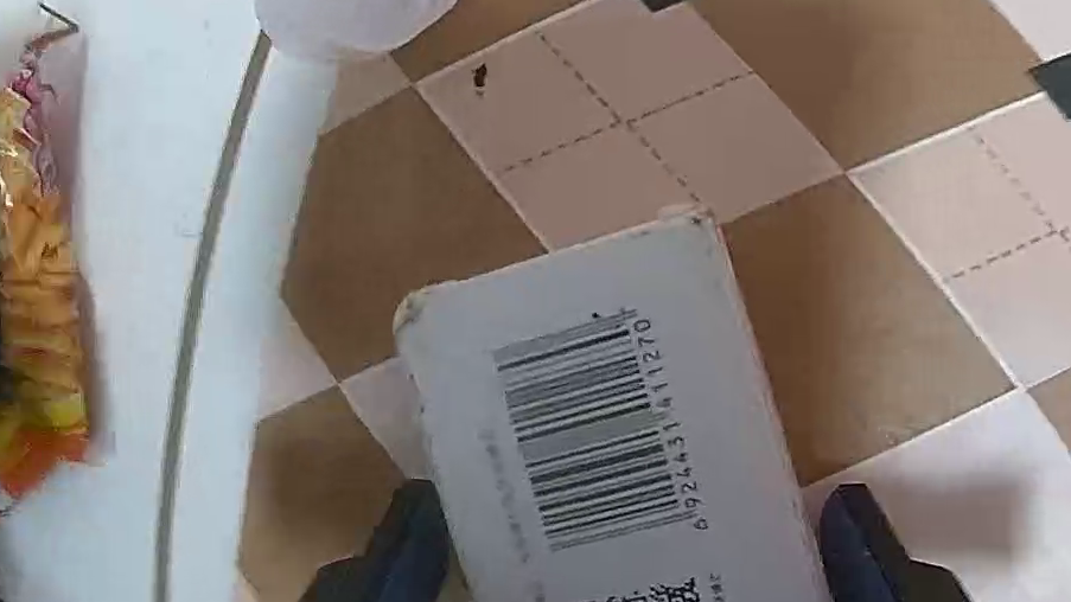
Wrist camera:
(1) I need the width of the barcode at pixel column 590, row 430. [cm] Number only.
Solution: 1.9
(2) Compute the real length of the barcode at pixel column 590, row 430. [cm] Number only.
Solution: 2.8
